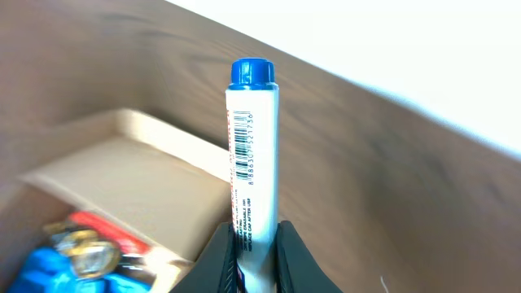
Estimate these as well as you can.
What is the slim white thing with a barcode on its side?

It looks like a marker or a similar pen-shaped item.

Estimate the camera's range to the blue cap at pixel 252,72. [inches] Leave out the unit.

2.7

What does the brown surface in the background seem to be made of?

It seems to be made of wood.

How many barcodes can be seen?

There is one barcode visible.

